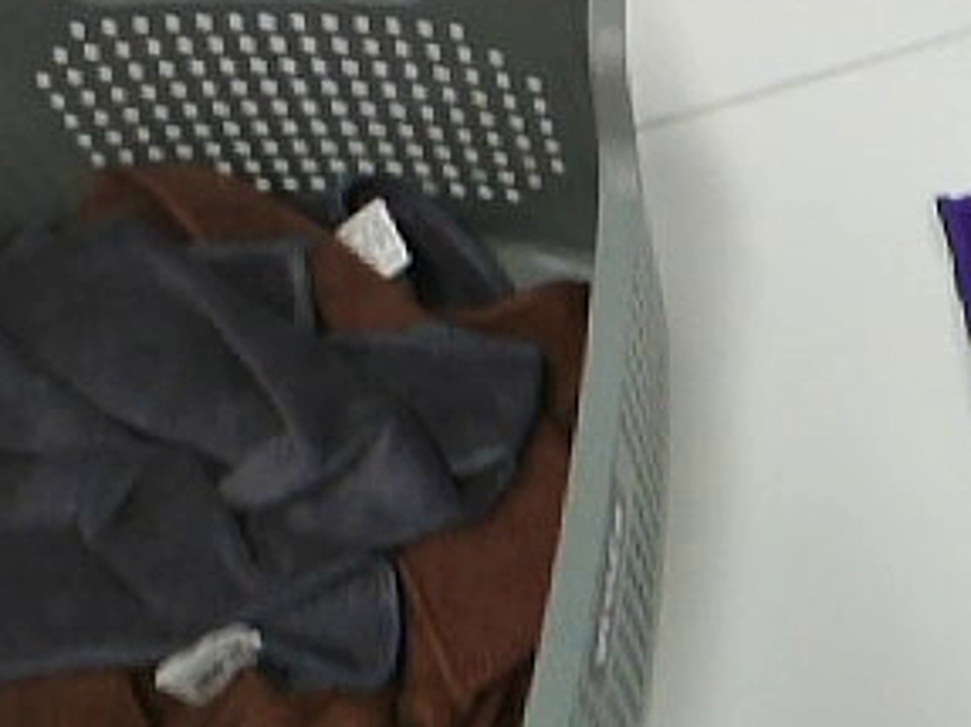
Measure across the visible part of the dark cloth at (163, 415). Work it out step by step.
Actual span ≈ 13.1 cm
Endpoints: (161, 234), (167, 653)
Apparent span = √((167 - 161)² + (653 - 234)²) = 419 px
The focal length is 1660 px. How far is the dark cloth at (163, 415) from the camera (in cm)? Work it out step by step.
Depth = focal length × actual span / apparent span = 1660 × 13.1 / 419 = 51.9 cm
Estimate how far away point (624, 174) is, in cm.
43.4
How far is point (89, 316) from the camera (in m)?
0.503
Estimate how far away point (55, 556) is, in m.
0.505
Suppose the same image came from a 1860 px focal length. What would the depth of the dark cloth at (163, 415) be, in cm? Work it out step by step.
Depth = focal length × actual span / apparent span = 1860 × 13.1 / 419 = 58.2 cm
